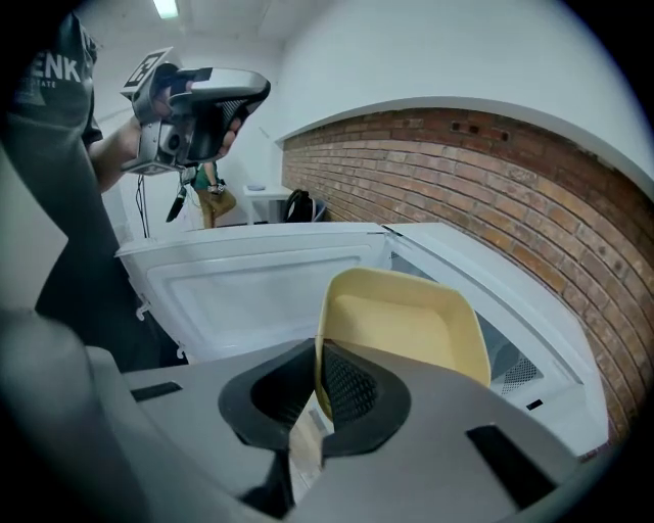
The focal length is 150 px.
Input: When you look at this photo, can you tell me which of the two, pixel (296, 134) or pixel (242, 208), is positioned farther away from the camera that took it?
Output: pixel (242, 208)
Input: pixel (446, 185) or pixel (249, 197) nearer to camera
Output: pixel (446, 185)
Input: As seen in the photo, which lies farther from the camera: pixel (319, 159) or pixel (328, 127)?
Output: pixel (319, 159)
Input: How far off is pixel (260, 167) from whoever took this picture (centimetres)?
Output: 198
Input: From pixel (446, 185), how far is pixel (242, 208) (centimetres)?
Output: 253
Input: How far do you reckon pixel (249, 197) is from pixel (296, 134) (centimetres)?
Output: 89
